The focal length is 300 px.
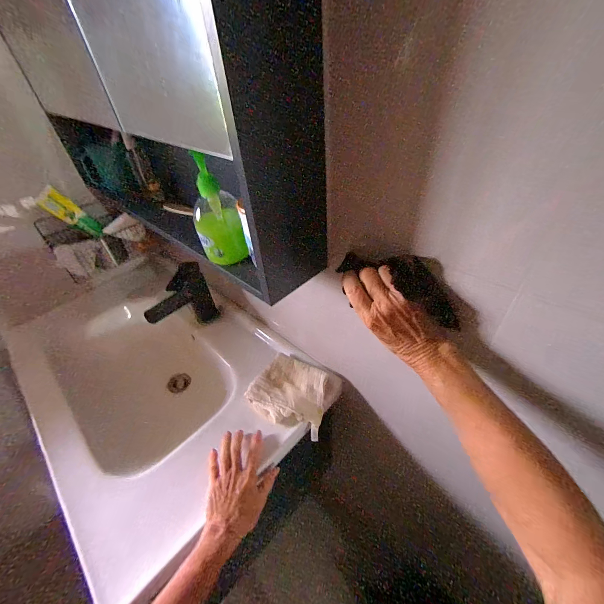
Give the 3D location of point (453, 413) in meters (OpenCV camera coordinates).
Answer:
(0.150, 0.110, 0.294)

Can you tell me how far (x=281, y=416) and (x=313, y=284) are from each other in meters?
0.32

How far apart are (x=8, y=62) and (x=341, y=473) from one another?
3.426ft

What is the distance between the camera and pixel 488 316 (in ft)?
1.01

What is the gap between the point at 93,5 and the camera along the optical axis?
1.200 feet

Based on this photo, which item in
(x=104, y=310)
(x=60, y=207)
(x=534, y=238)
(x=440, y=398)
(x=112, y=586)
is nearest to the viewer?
(x=534, y=238)

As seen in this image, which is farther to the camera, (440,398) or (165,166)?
(165,166)

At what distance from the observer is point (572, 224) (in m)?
0.23

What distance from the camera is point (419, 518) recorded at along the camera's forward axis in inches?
17.69

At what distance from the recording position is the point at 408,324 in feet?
1.06

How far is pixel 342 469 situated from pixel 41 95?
1019 millimetres

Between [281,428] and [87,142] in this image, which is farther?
[87,142]

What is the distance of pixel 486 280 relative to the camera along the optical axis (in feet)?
0.97

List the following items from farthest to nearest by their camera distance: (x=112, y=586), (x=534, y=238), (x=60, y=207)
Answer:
(x=60, y=207) → (x=112, y=586) → (x=534, y=238)

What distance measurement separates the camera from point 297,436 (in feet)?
1.81

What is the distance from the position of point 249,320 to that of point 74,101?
67.8cm

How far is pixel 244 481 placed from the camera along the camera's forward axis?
46.5cm

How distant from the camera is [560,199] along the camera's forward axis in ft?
0.76

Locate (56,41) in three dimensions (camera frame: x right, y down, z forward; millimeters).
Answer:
(-531, -564, 639)

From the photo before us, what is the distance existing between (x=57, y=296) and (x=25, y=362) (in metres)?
0.20

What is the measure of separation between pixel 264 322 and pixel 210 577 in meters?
0.51

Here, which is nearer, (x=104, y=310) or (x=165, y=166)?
(x=165, y=166)

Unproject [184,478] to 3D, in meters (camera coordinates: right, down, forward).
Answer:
(-0.206, 0.310, 0.517)
